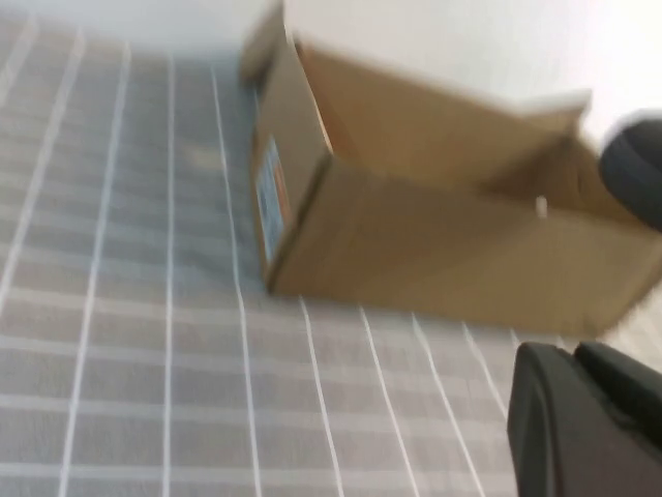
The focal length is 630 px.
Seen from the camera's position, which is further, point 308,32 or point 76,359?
point 308,32

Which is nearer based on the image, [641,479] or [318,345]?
[641,479]

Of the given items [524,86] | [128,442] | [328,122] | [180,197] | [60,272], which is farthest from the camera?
[524,86]

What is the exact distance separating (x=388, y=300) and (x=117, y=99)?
316 mm

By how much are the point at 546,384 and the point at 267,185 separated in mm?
416

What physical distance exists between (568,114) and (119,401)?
1.694 ft

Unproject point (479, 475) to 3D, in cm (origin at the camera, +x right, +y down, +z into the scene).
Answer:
(9.5, 13.4, 39.6)

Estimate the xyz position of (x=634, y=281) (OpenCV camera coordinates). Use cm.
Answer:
(24.8, 1.5, 51.1)

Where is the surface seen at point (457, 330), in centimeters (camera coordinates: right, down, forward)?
(10.4, 5.5, 50.2)

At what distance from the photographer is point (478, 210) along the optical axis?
1.418 feet

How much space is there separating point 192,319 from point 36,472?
13.4 cm

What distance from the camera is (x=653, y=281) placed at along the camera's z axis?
0.515 metres

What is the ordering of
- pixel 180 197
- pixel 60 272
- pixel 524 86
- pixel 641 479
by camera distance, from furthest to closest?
1. pixel 524 86
2. pixel 180 197
3. pixel 60 272
4. pixel 641 479

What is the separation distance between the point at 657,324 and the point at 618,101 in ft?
1.219

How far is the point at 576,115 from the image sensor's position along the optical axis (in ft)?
2.109

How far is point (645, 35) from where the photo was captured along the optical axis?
79.5 centimetres

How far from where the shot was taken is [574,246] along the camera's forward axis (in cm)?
47.2

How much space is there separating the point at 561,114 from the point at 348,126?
0.219m

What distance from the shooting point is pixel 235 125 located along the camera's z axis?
62.9cm

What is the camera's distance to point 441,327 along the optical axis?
49.6cm

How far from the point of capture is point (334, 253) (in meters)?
0.438

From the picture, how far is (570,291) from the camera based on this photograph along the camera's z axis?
50.9 centimetres

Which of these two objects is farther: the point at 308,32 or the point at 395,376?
the point at 308,32
